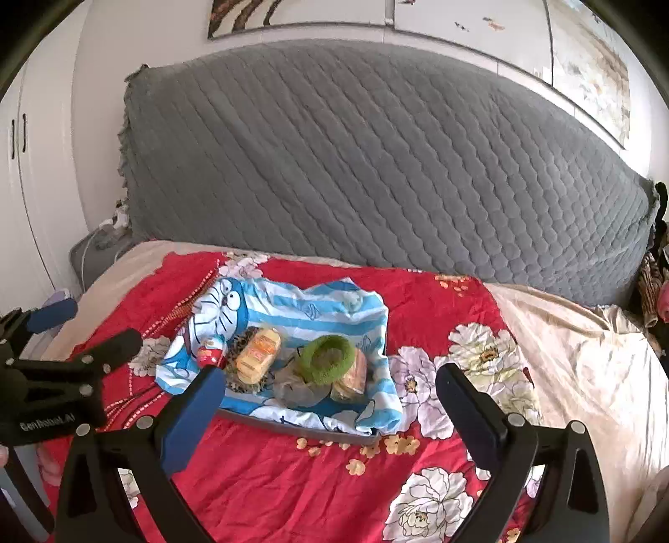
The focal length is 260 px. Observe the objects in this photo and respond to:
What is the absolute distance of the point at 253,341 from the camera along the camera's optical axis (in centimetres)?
33.6

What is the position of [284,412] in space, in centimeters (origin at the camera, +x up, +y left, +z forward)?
(-13.9, 5.5, 27.3)

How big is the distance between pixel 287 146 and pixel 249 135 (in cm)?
10.5

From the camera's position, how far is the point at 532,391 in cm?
28.6

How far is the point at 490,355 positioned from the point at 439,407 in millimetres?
142

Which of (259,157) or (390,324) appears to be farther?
(259,157)

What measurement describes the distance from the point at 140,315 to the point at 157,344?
87 millimetres

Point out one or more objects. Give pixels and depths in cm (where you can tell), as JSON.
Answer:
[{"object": "crumpled clear wrapper", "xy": [295, 386]}, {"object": "beige sheet", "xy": [586, 355]}, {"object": "yellow wrapped snack", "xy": [257, 355], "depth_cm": 32.1}, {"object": "green fuzzy ring", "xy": [328, 359]}, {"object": "grey tray", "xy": [293, 430], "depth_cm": 27.2}, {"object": "red egg-shaped toy", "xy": [209, 355], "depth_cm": 32.3}]

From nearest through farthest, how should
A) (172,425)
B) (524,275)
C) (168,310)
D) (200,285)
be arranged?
(172,425), (168,310), (200,285), (524,275)

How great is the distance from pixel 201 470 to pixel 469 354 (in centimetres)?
42.6

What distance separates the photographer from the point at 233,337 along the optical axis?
40.7 cm

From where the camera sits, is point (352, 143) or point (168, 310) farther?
point (352, 143)

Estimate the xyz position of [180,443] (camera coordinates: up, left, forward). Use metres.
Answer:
(-0.051, 0.051, 0.064)

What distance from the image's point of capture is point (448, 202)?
550mm

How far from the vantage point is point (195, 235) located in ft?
2.148

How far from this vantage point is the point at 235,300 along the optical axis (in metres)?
0.432

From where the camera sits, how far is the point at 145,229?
0.658m

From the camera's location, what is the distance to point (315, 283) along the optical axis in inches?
20.43
